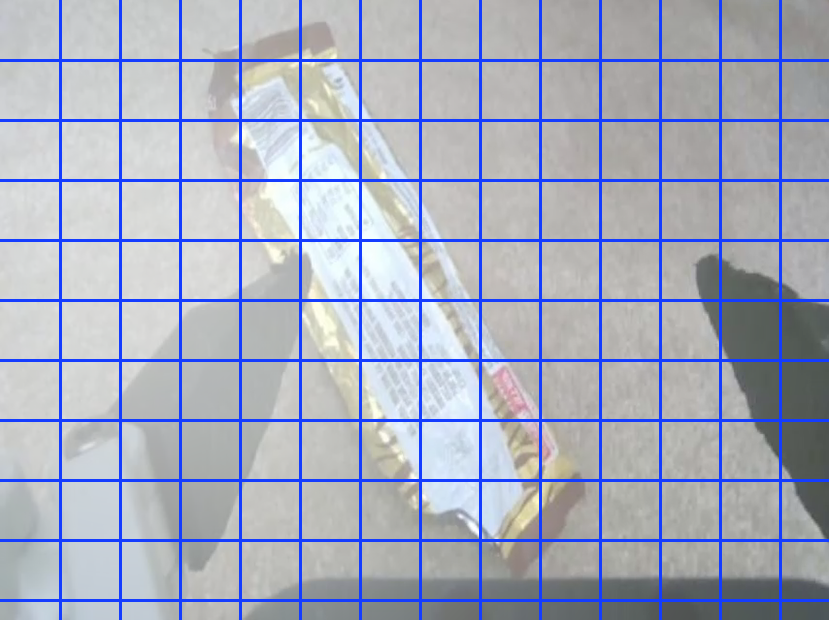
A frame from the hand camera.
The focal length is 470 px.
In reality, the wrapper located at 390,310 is 2.6 in wide.
